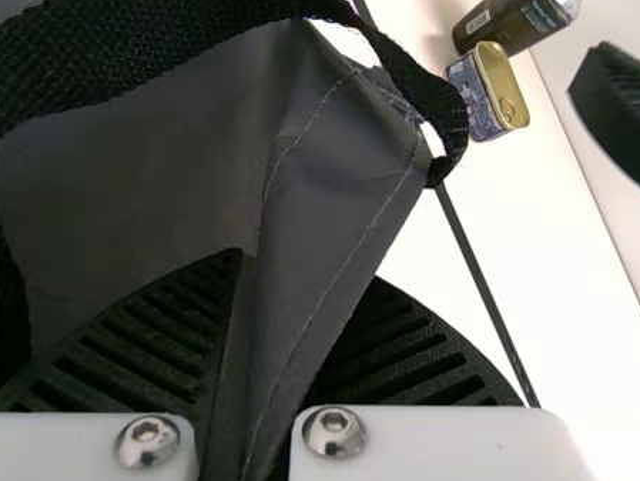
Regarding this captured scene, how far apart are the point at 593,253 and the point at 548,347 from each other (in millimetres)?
179

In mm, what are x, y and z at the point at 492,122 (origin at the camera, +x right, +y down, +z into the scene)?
(177, -122, 567)

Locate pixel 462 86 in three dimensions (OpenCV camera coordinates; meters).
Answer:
(0.151, -0.163, 0.582)

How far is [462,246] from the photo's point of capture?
54.1cm

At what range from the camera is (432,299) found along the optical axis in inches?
19.58

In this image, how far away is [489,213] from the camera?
0.583 m

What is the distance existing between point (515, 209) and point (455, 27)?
0.719 feet

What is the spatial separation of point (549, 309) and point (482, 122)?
0.698 ft

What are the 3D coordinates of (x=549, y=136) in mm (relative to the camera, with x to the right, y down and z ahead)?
(294, -133, 708)

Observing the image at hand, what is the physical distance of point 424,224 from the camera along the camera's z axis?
51.6cm

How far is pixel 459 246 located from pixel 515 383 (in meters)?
0.140

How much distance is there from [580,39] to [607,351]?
1.266 ft

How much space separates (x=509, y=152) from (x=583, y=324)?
21.3 cm

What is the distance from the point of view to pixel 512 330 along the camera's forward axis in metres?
0.553

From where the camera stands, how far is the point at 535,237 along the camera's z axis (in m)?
0.623

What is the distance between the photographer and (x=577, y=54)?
0.701 metres

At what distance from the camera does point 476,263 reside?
547 millimetres

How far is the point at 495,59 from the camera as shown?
57.7 cm

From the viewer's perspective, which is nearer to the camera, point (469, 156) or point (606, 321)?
point (469, 156)
